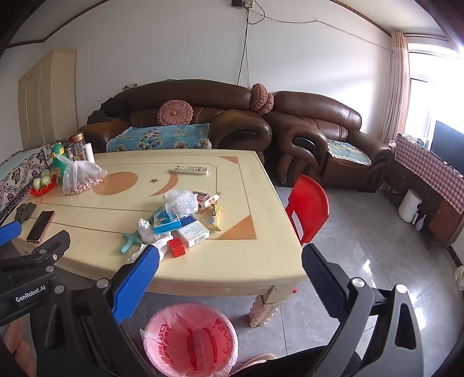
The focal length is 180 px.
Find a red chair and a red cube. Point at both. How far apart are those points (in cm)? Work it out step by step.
Red chair: at (309, 207), depth ≈ 66.2 cm
Red cube: at (177, 246), depth ≈ 36.3 cm
Offset in the image plane ≈ 43.5 cm
Depth offset = 66.2 - 36.3 = 29.9 cm
Distance = √(offset in the image plane² + depth offset²) = √(43.5² + 29.9²) = 52.8 cm
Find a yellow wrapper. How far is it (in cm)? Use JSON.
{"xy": [216, 220], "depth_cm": 45.6}
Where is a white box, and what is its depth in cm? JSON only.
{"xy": [193, 230], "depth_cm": 42.0}
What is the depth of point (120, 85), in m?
1.674
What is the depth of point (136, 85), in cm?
170.8
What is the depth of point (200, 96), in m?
1.678
